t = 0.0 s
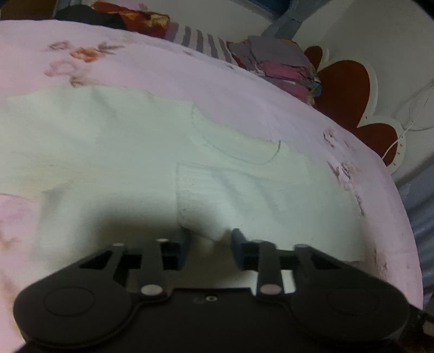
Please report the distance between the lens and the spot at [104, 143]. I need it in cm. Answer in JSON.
{"result_cm": 17.0}

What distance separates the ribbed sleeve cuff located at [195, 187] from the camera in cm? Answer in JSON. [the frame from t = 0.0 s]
{"result_cm": 19.5}

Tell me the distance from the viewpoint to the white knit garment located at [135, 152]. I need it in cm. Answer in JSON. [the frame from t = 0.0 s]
{"result_cm": 18.2}

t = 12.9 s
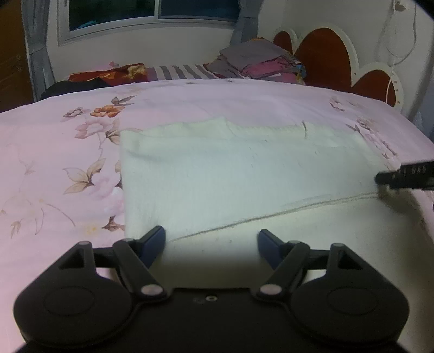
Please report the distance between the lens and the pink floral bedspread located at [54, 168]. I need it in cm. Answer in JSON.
{"result_cm": 19.2}

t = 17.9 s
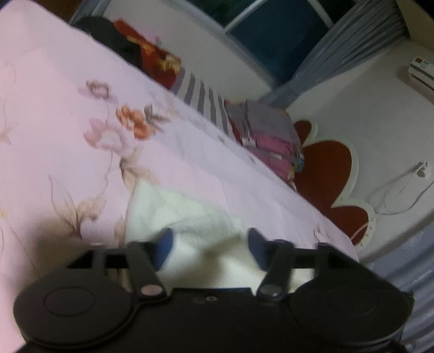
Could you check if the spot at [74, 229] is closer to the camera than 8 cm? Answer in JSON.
{"result": false}

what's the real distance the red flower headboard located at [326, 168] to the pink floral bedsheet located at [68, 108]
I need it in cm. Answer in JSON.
{"result_cm": 168.1}

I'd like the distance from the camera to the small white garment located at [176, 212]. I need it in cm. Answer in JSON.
{"result_cm": 20.8}

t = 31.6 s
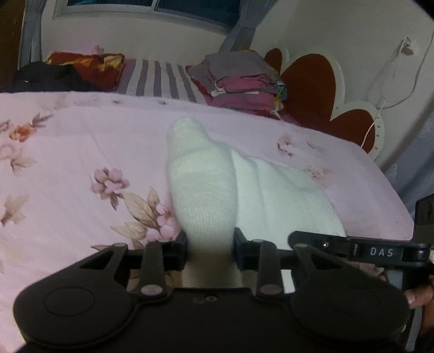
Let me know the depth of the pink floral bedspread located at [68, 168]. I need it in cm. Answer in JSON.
{"result_cm": 22.7}

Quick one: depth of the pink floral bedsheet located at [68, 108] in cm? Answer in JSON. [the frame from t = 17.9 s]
{"result_cm": 16.1}

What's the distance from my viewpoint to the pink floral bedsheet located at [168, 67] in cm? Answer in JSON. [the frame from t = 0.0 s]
{"result_cm": 28.4}

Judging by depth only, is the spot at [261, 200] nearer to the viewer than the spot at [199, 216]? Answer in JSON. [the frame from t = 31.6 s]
{"result": false}

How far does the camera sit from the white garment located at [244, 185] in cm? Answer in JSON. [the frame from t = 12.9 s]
{"result_cm": 20.4}

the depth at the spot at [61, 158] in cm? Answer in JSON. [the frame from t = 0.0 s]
{"result_cm": 14.2}

